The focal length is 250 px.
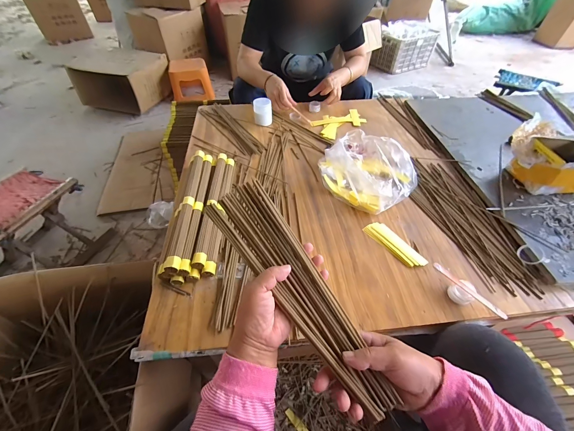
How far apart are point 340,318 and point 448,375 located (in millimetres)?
125

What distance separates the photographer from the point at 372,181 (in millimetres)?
491

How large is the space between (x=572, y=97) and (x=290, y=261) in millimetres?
1215

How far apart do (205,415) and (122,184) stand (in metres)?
1.239

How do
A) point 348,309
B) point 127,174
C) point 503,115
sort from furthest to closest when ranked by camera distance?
point 127,174, point 503,115, point 348,309

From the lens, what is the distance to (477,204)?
0.575 meters

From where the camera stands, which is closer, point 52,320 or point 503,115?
point 52,320

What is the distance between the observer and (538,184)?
56.1 centimetres

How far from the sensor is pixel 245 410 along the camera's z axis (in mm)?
251

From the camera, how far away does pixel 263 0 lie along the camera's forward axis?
87.2 centimetres

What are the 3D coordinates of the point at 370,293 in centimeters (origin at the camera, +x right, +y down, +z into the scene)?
(14.7, 13.7, 44.6)

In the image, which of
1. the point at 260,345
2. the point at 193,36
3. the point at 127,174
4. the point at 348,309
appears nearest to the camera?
the point at 260,345

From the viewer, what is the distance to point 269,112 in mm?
771

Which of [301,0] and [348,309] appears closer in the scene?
[348,309]

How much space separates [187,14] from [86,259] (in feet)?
5.578

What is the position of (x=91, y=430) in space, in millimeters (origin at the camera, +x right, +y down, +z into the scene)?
(-330, 363, 427)

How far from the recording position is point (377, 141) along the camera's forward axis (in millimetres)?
627

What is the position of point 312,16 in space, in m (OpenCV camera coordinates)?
(0.090, -0.701, 0.893)

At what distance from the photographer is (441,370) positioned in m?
0.279

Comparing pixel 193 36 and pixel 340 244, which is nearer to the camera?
pixel 340 244

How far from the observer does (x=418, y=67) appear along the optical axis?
2141mm

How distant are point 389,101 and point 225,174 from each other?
2.182 ft

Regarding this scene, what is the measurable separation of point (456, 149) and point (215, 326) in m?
0.735
